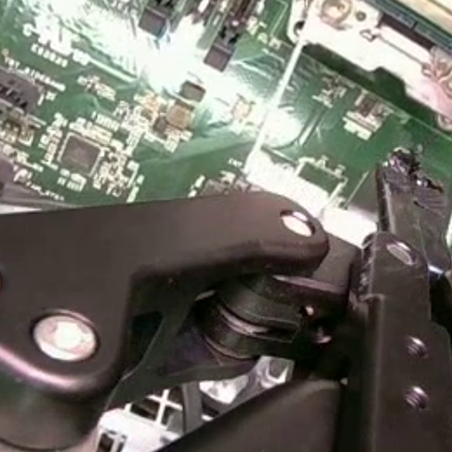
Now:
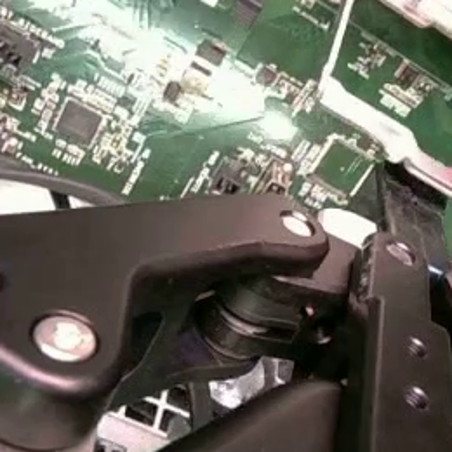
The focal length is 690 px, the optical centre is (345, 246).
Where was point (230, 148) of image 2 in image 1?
[214, 172]
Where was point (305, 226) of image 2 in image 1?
on the gripper
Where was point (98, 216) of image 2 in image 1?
on the gripper
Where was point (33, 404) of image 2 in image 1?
on the gripper
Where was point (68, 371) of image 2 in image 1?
on the gripper
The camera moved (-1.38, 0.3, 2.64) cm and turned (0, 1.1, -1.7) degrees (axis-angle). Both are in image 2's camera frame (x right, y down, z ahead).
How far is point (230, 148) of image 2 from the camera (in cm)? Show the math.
In image 1: (214, 172)
Lens distortion: small
Corrected for the turn = (214, 172) rotated by (0, -1.1, 1.7) degrees = (202, 168)
Parallax in x = 202 - 230 = -28 px
Pixels from centre = 202 - 345 = -143 px
Depth = (focal length · move right - pixels from centre · move ahead) / parallax = (690 · (-1.38) - (-143) · 2.64) / (-28) = (-952.2 - (-377.52)) / (-28) = -574.68 / (-28) = 20.5 cm
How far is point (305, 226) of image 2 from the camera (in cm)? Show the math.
In image 1: it moves with the camera, so can't triangulate
Depth by eye ≈ 11.7 cm
